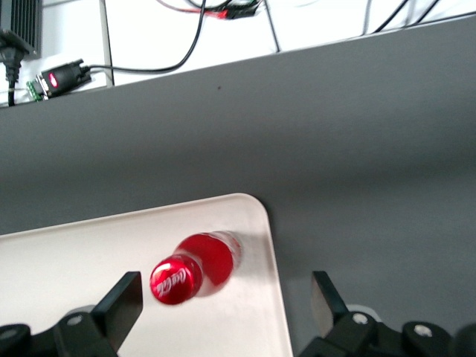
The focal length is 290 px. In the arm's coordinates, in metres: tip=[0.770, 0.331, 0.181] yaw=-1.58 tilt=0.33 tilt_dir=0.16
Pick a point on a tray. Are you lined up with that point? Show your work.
Tray: at (75, 260)
Spot straight below the gripper: (237, 261)
Error right in the image ≈ -0.205 m
Error up in the image ≈ -0.005 m
Image right, in the arm's axes = (cos(yaw), sin(yaw)) = (cos(-1.58), sin(-1.58)) = (-0.009, -1.000)
Image up, in the arm's axes = (-sin(yaw), cos(yaw)) = (1.000, -0.009)
Move = error right · image right + error up · image up = -0.205 · (-0.009, -1.000) + (-0.005) · (1.000, -0.009) = (-0.003, 0.205) m
Target = tip + move = (0.770, 0.331) + (-0.003, 0.205) = (0.767, 0.536) m
Distance to move = √((-0.003)² + 0.205²) = 0.205 m
Lined up (within 0.02 m)? 0.205 ≥ 0.02, so no
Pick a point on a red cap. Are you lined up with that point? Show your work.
Red cap: at (176, 279)
Spot straight below the gripper: (237, 261)
Error right in the image ≈ -0.027 m
Error up in the image ≈ -0.002 m
Image right, in the arm's axes = (cos(yaw), sin(yaw)) = (cos(-1.58), sin(-1.58)) = (-0.009, -1.000)
Image up, in the arm's axes = (-sin(yaw), cos(yaw)) = (1.000, -0.009)
Move = error right · image right + error up · image up = -0.027 · (-0.009, -1.000) + (-0.002) · (1.000, -0.009) = (-0.002, 0.027) m
Target = tip + move = (0.770, 0.331) + (-0.002, 0.027) = (0.768, 0.358) m
Distance to move = √((-0.002)² + 0.027²) = 0.027 m
Lined up (within 0.02 m)? 0.027 ≥ 0.02, so no
